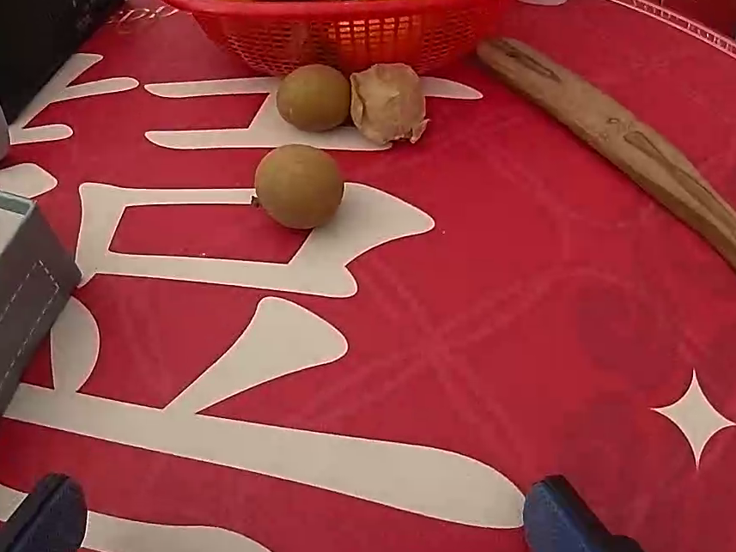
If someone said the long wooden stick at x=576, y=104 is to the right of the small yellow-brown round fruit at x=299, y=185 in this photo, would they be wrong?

no

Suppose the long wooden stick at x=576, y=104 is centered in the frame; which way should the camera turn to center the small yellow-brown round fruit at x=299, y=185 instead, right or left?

left

